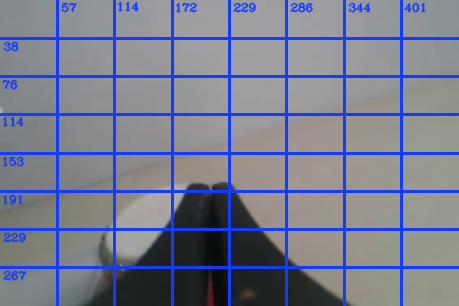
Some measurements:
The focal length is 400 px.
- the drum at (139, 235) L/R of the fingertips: left
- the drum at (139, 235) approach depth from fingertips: 7.3 inches
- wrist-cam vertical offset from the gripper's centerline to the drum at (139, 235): 6.2 inches down
